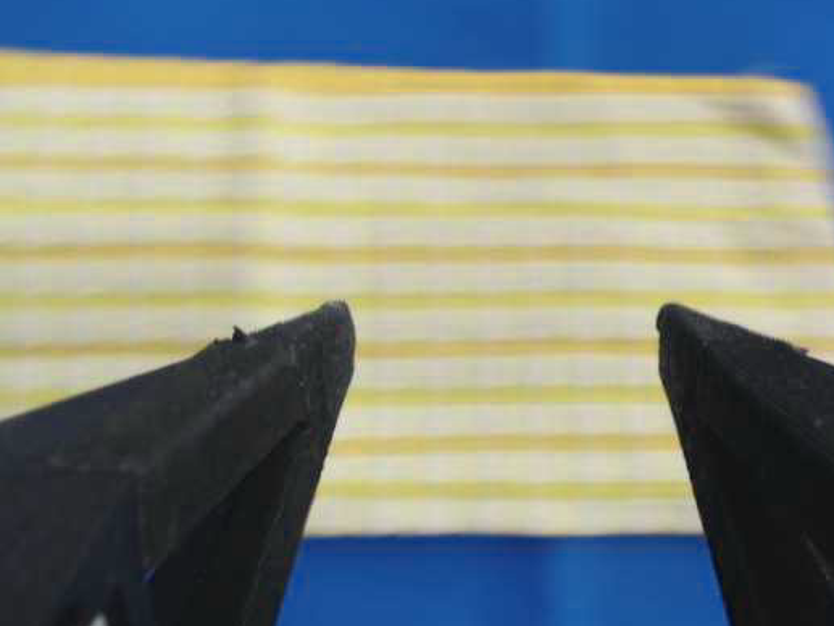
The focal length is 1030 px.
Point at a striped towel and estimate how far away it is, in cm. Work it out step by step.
Position in the image: (486, 202)
Edge pixels: (428, 532), (445, 71)
Apparent span = sqrt((445 - 428)**2 + (532 - 71)**2) = 461 px
Actual span ~ 13.3 cm
Depth = focal length * actual span / apparent span = 1030 * 13.3 / 461 = 29.7 cm
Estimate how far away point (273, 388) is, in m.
0.117
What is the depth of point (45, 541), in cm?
7.3
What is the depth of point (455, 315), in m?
0.283
